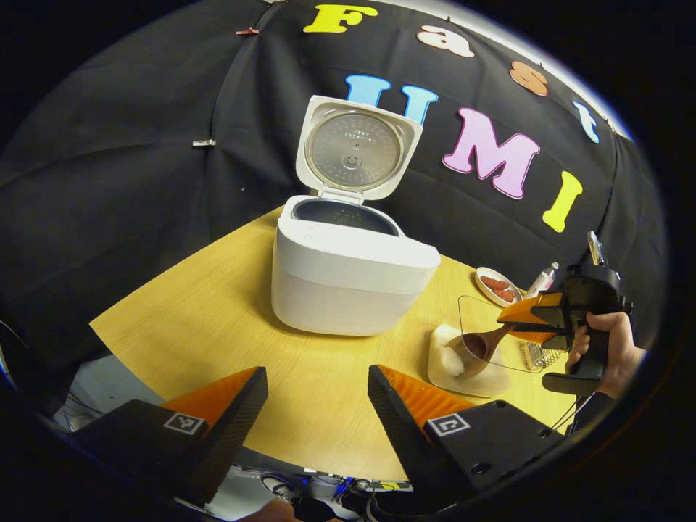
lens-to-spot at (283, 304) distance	30.4 cm
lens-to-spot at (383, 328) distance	35.2 cm
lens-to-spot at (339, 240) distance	26.5 cm
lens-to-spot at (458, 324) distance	48.1 cm
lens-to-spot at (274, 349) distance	30.5 cm
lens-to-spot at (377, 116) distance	37.3 cm
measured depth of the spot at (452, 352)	35.4 cm
